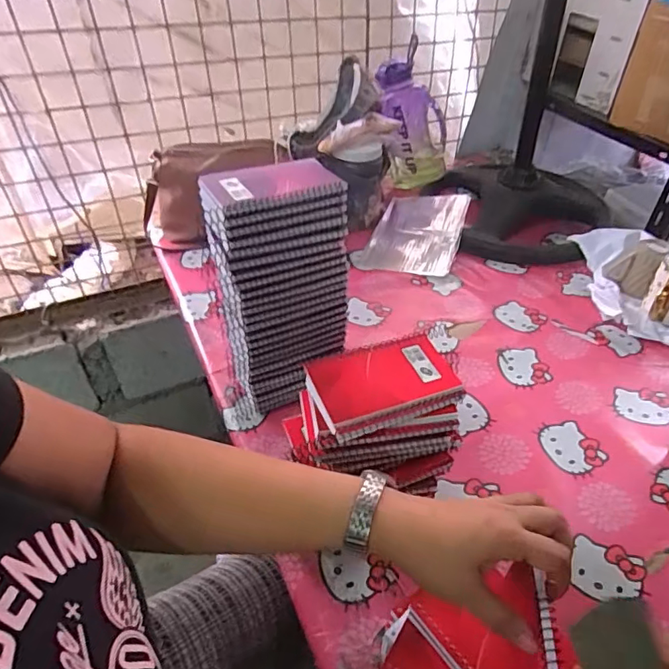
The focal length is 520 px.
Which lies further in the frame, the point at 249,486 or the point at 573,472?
the point at 573,472

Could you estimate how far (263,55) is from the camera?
3.490 feet

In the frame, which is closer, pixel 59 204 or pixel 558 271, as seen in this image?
pixel 558 271

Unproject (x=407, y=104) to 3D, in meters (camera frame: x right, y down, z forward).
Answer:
(0.161, -0.485, 1.153)

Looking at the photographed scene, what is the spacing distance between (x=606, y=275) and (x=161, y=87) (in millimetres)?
862

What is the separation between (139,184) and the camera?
107.9 centimetres

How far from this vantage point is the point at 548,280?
93.5 centimetres

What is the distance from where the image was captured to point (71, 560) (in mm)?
276

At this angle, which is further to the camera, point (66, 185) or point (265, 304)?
point (66, 185)

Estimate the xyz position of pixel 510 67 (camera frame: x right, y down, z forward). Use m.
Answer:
(0.430, -0.637, 1.286)

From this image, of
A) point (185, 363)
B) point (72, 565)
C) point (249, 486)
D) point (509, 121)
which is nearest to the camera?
point (72, 565)

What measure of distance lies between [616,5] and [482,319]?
2.407 ft

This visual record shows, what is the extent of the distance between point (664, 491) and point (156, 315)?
102.9cm

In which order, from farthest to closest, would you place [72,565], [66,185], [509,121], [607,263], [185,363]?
[509,121] → [185,363] → [66,185] → [607,263] → [72,565]

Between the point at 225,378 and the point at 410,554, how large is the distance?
1.503ft

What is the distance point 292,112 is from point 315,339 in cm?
65.4

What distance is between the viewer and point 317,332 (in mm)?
653

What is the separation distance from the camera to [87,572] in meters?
0.280

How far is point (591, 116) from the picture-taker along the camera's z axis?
115.4 centimetres

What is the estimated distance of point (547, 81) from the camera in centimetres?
125.4

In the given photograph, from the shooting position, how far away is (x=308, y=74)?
1105mm

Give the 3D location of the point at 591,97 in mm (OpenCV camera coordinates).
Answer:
(567, -516, 1148)

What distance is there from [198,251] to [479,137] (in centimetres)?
91.6
